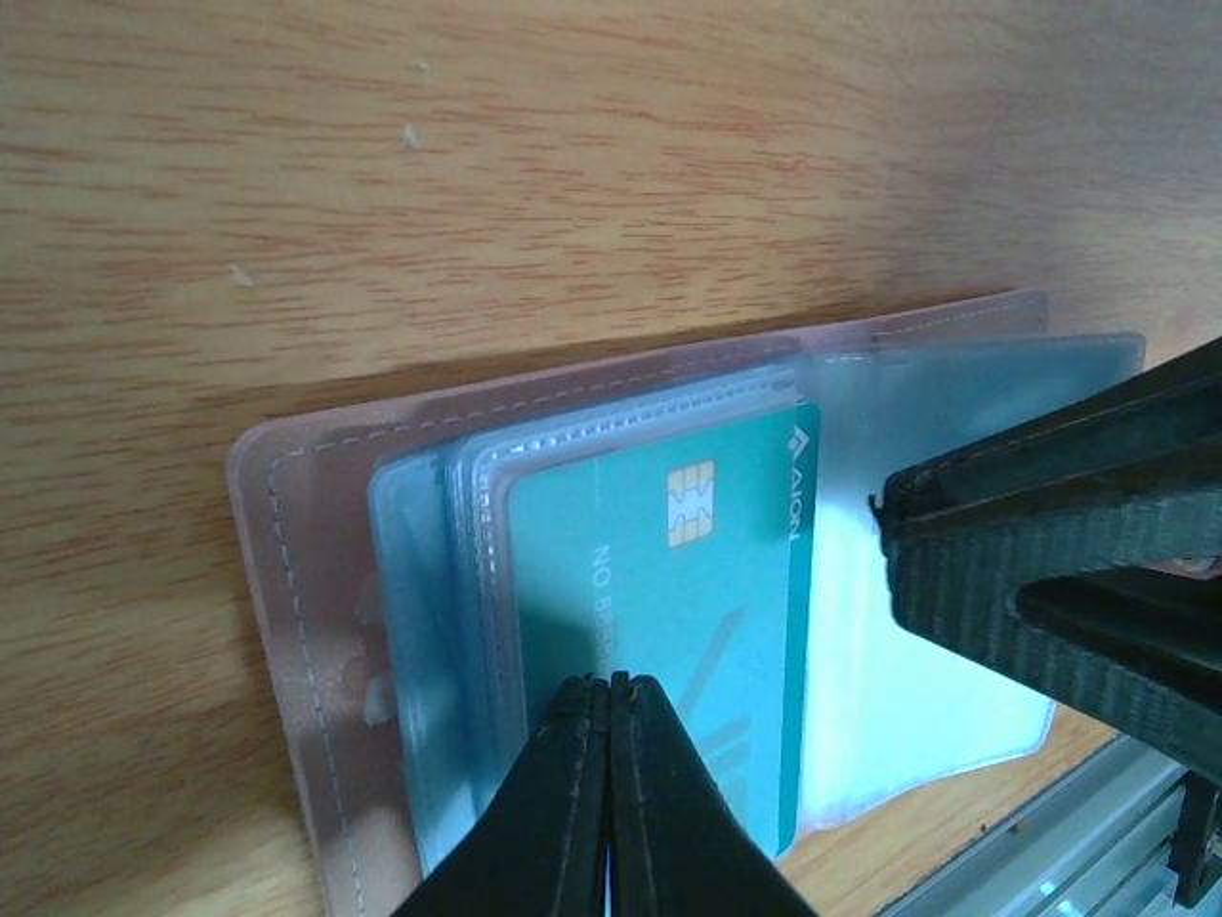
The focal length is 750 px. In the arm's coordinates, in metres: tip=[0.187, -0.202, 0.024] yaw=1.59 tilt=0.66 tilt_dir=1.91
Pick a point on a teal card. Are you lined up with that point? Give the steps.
Teal card: pixel (659, 554)
Where the gripper would land, going straight down: (591, 702)
Error right in the picture ~ 0.010 m
Error up in the picture ~ 0.019 m
Picture right, in the arm's axes = (cos(yaw), sin(yaw)) = (cos(1.59), sin(1.59)) = (-0.019, 1.000)
Picture up, in the arm's axes = (-sin(yaw), cos(yaw)) = (-1.000, -0.019)
Move = error right * picture right + error up * picture up = 0.010 * (-0.019, 1.000) + 0.019 * (-1.000, -0.019) = (-0.019, 0.010) m
Goal = tip + move = (0.187, -0.202) + (-0.019, 0.010) = (0.168, -0.192) m
Length of the move = sqrt((-0.019)**2 + 0.010**2) = 0.021 m
Lined up (within 0.02 m)? 0.021 >= 0.02, so no
